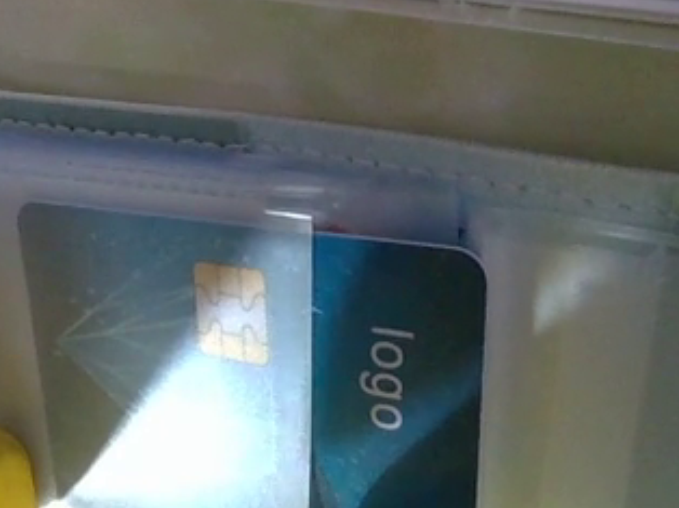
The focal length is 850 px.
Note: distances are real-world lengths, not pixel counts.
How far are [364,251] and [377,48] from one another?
0.067 ft

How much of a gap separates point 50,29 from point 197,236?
36 mm

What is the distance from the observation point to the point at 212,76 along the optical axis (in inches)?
3.68

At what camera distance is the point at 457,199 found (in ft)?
0.263

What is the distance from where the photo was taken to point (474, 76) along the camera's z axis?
0.081 m

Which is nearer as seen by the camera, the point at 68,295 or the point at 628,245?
the point at 628,245

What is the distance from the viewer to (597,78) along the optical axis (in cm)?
7.6

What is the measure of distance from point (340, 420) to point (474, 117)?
0.034 m

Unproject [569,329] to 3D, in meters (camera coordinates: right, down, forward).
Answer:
(0.021, 0.007, 0.081)

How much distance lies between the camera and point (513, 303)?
81mm

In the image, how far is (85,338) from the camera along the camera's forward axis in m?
0.100

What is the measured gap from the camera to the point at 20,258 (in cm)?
10.1

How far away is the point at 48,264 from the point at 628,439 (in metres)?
0.066

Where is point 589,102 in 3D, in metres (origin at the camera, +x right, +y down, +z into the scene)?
(0.022, -0.014, 0.077)

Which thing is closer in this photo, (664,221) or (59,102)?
(664,221)

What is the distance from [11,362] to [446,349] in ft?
0.192

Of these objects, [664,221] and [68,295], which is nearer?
[664,221]

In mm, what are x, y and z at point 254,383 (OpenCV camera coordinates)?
(-9, 14, 92)

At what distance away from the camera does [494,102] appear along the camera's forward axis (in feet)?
0.265

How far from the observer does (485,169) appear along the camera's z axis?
8.1 cm

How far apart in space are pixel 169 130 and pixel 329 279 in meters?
0.028
